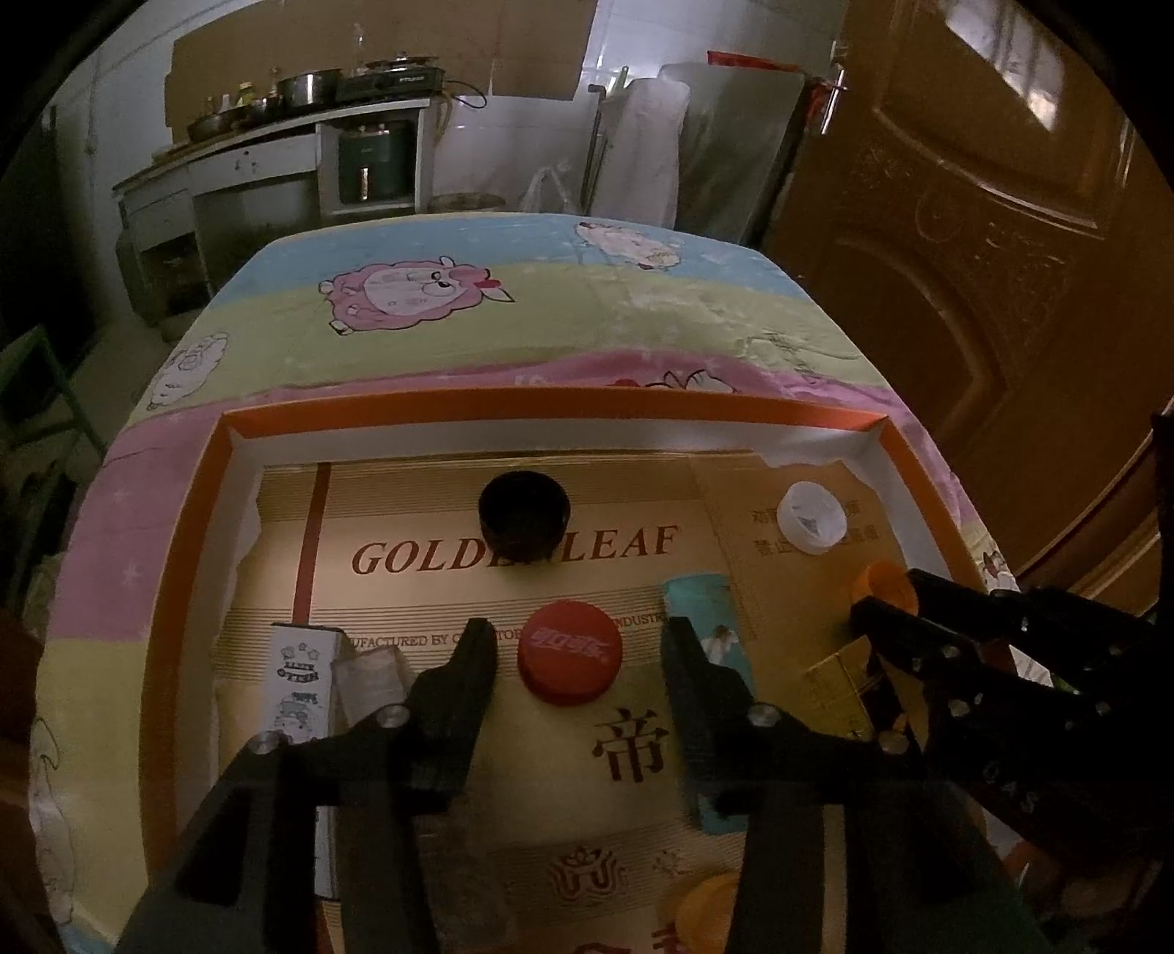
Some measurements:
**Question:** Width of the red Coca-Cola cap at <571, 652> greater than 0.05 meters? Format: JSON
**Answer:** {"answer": false}

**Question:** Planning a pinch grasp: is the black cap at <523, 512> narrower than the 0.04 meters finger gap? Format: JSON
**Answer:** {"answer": true}

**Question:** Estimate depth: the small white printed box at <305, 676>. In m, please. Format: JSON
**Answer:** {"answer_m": 0.097}

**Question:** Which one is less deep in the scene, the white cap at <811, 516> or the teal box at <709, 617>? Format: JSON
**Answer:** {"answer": "teal box"}

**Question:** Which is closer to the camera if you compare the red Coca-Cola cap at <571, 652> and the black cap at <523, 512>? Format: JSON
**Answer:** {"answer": "red Coca-Cola cap"}

